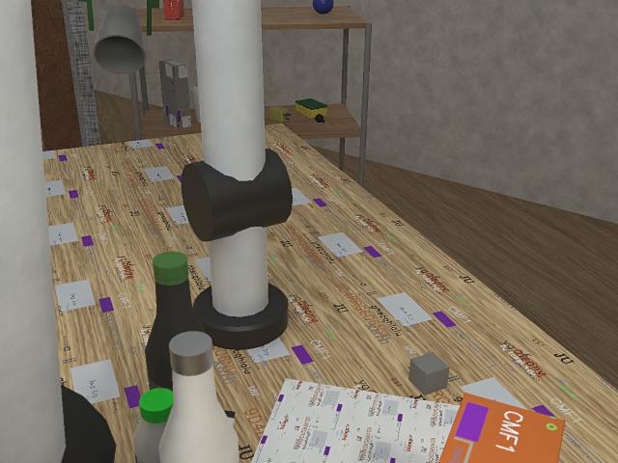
Input: So how far is the block near <429, 373> from the cup near <117, 47>? Tell me briefly.
Output: About 72.2 centimetres apart.
Input: Camera-to-cup near <117, 47> range? Tell me briefly.
Output: 111.0 centimetres from the camera.
Input: Next: depth of point <114, 56> minus depth of the block near <429, 373>. Tell me briefly.
Output: Approximately 32.7 centimetres.
Input: Estimate how far from the lens point <149, 289> is. Tell me briefly.
Output: Somewhere near 98.7 centimetres.
Input: Work out how far point <590, 138> is from the camera's viewpoint. Tell me briefly.
Output: Roughly 265.0 centimetres.
Input: What's the z-distance of point <214, 258> from the camera? Tell me briefly.
Output: 84.1 centimetres or so.
